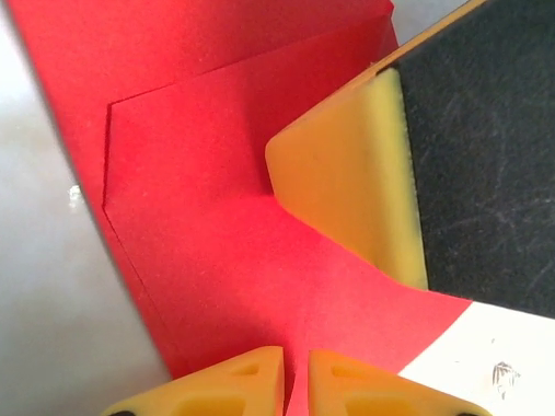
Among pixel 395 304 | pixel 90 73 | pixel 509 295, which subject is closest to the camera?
pixel 509 295

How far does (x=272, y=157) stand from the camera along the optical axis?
0.093 m

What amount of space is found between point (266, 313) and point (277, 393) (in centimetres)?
2.2

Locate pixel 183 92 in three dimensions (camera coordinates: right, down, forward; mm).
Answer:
(-19, -24, 89)

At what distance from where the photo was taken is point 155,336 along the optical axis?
85mm

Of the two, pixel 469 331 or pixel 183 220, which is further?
pixel 469 331

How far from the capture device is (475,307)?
0.477ft

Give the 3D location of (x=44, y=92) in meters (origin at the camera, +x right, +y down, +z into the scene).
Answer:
(-0.040, -0.020, 0.075)

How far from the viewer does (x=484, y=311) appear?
14.8 cm

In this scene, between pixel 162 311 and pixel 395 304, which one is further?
pixel 395 304

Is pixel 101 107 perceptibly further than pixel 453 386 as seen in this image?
No

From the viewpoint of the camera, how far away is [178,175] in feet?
0.288

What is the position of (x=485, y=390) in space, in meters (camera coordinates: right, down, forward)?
(0.073, 0.064, 0.148)

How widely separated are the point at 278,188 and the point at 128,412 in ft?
0.170

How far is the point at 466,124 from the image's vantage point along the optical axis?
51mm

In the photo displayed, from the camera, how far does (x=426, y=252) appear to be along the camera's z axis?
2.35 inches

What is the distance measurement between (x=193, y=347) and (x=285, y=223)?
0.112ft

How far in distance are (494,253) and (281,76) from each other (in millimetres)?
66

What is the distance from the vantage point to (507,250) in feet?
0.180

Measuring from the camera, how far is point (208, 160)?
0.091 metres

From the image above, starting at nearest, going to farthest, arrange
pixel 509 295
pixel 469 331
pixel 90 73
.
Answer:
pixel 509 295 < pixel 90 73 < pixel 469 331

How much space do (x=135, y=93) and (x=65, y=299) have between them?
4.0 centimetres

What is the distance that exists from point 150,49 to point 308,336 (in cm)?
7.3
